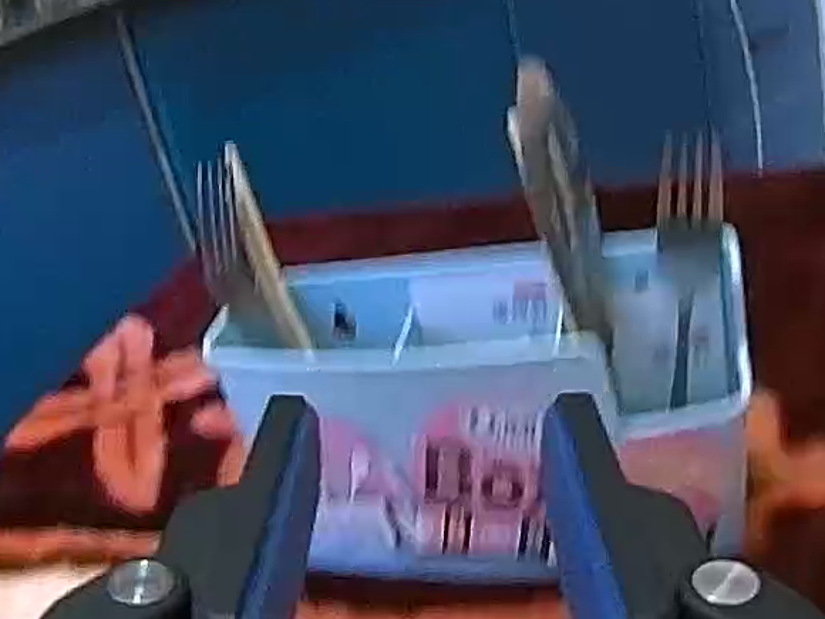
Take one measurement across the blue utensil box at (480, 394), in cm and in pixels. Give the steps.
Real span ≈ 12.9 cm
Opposite edges: (465, 250), (500, 582)
Span in pixels = √((500 - 465)² + (582 - 250)²) = 334 px
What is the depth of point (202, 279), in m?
0.603
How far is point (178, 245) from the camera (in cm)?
88.2
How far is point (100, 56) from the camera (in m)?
0.790
